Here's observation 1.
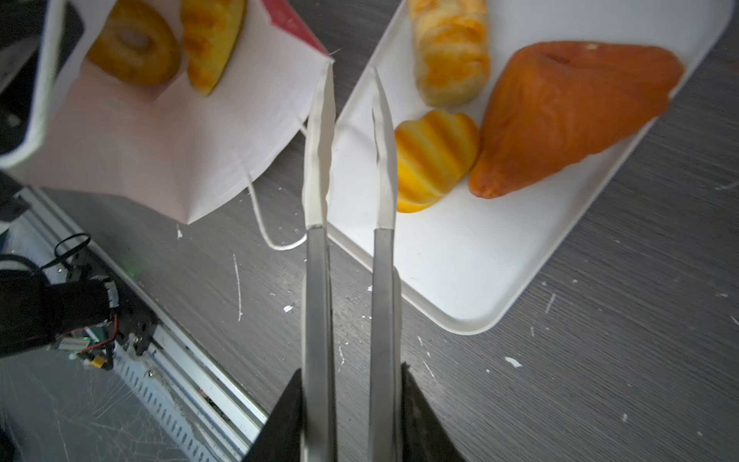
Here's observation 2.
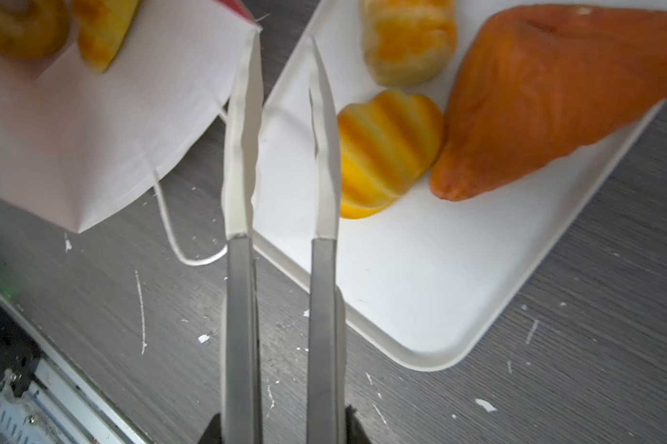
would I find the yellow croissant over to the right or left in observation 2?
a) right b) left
b
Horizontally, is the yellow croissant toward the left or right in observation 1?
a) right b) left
b
